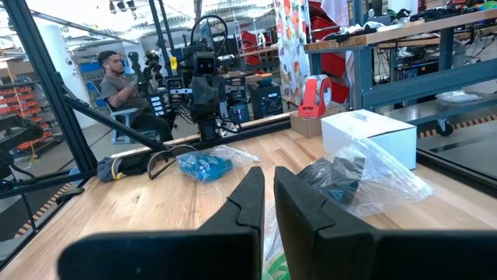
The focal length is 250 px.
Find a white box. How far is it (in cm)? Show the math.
Location: (359, 124)
Endpoints: (321, 127), (415, 144)
Span in the image = sqrt((415 - 321)^2 + (144 - 127)^2) = 96 px
Real span ≈ 17.6 cm
Distance from the camera = focal length * real span / span in the image = 250 * 17.6 / 96 = 45.8 cm
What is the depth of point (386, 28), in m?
1.229
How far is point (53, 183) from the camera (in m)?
0.705
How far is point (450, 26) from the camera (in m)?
1.273
